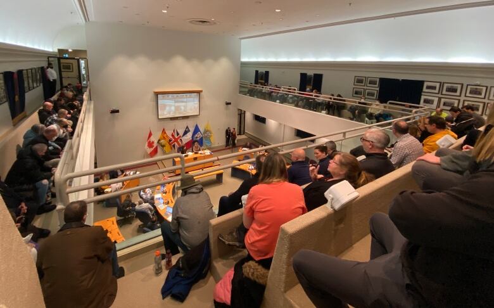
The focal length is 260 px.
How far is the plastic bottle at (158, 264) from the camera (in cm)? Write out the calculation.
Edges: (157, 250), (158, 275)
Physical span ≈ 23.8 cm
Span in the image = √((158 − 157)² + (275 − 250)²) = 25 px
Distance = focal length × physical span ÷ span in the image = 260 × 23.8 ÷ 25 = 247.5 cm
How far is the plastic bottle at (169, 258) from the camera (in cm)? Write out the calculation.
Edges: (169, 249), (168, 269)
Physical span ≈ 20.0 cm
Span in the image = √((169 − 168)² + (269 − 249)²) = 20 px
Distance = focal length × physical span ÷ span in the image = 260 × 20.0 ÷ 20 = 260.0 cm
